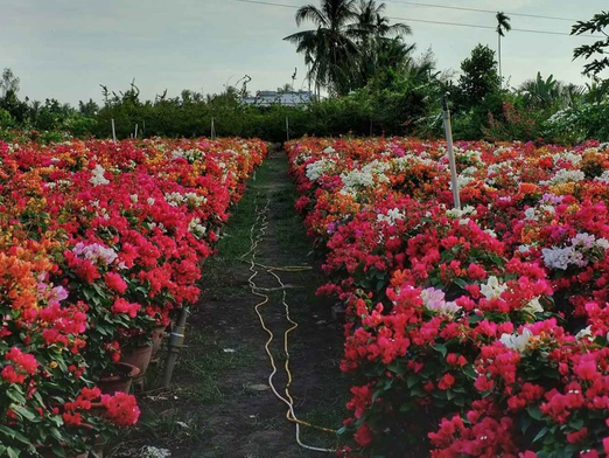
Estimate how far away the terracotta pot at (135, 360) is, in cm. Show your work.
Endpoints: (141, 345), (141, 377)
Real span: about 21.4 cm
Span in the image = 377 - 345 = 32 px
Focal length: about 800 px
Distance = focal length * real span / span in the image = 800 * 21.4 / 32 = 535.0 cm
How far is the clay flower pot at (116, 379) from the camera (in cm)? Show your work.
Endpoints: (100, 378), (137, 377)
Real span: about 22.3 cm
Span in the image = sqrt((137 - 100)^2 + (378 - 377)^2) = 37 px
Distance = focal length * real span / span in the image = 800 * 22.3 / 37 = 482.2 cm
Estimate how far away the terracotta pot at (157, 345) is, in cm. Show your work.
Endpoints: (165, 328), (151, 357)
Real span: about 24.0 cm
Span in the image = sqrt((165 - 151)^2 + (357 - 328)^2) = 32 px
Distance = focal length * real span / span in the image = 800 * 24.0 / 32 = 600.0 cm
